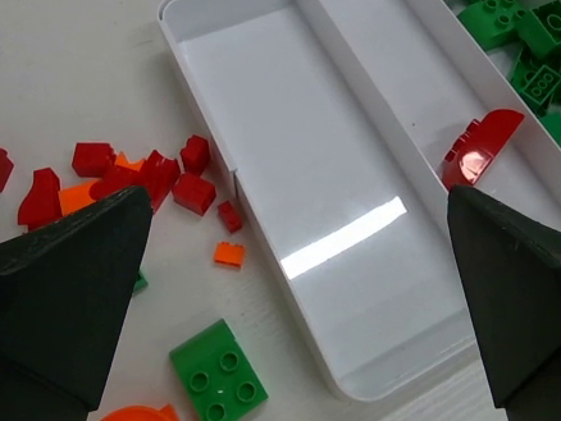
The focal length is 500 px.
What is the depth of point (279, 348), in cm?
26.5
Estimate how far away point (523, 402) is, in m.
0.097
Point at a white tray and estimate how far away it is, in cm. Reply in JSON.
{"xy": [334, 77], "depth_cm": 35.0}
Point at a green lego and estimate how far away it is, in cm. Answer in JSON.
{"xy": [224, 389], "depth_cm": 23.8}
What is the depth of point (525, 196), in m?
0.319
